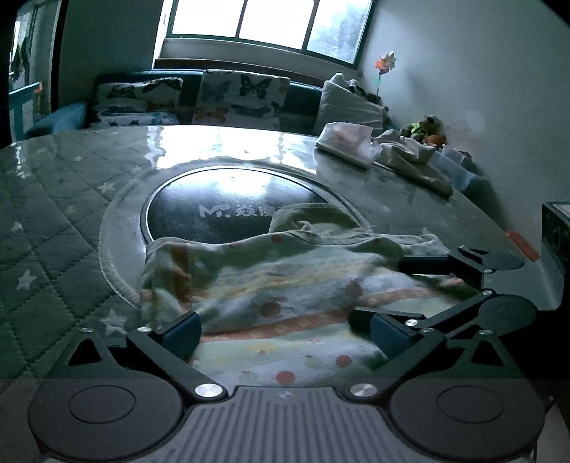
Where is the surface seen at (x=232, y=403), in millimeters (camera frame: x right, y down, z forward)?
(-13, 36, 54)

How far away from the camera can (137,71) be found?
1307 millimetres

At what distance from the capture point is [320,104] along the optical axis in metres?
1.767

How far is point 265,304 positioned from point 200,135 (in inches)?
16.20

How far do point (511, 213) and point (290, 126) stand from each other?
1.654 metres

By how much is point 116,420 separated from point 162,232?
21.7 centimetres

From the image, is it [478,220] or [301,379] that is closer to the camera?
[301,379]

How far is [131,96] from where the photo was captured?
48.53 inches

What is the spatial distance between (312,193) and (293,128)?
1.661m

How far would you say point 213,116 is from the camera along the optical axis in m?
1.510

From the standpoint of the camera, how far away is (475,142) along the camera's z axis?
138.9 cm

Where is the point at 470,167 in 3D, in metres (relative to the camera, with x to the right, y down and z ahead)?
(1.211, -0.550, 1.382)

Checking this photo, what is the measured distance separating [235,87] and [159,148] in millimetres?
1427

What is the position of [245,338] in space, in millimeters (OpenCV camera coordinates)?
(-24, 52, 150)

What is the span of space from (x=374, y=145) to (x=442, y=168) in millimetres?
1301

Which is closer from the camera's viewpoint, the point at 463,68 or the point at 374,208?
the point at 374,208

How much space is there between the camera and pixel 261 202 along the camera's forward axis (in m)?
0.316

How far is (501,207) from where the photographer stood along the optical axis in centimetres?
127.7

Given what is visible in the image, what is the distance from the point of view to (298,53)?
205.8 centimetres

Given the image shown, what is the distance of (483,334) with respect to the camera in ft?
0.260

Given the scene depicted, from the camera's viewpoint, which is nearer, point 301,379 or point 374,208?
point 301,379

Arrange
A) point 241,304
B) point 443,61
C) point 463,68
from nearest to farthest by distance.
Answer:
point 241,304 → point 463,68 → point 443,61

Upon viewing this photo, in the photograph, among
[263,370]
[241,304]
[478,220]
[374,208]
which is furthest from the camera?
[478,220]
